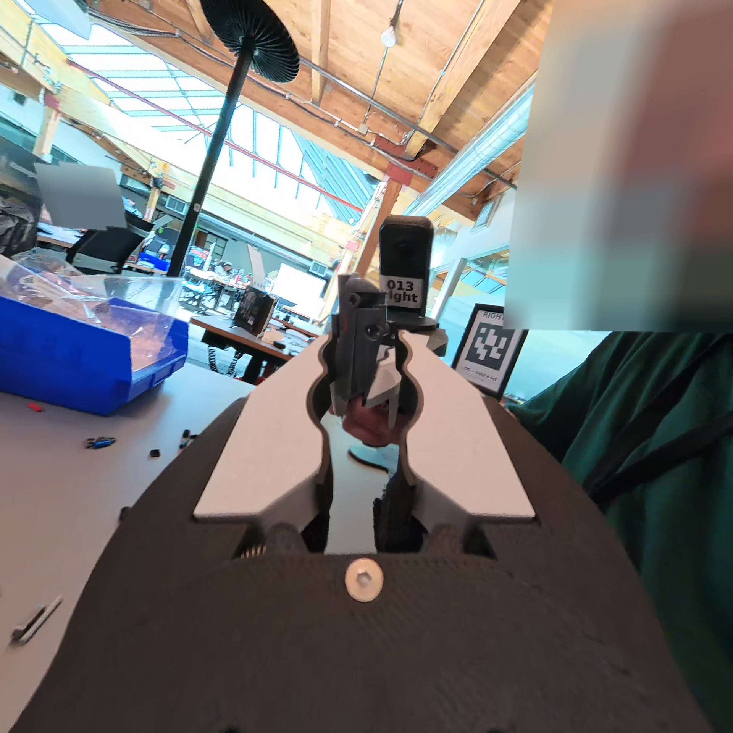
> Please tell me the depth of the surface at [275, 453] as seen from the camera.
About 75 mm.
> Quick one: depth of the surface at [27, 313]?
About 305 mm.
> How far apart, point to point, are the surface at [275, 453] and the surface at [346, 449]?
About 488 mm.
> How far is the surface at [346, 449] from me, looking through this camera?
About 547 mm.
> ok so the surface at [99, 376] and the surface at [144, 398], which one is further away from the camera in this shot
The surface at [144, 398].
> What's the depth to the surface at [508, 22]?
About 2270 mm.
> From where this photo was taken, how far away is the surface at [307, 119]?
About 3720 mm.
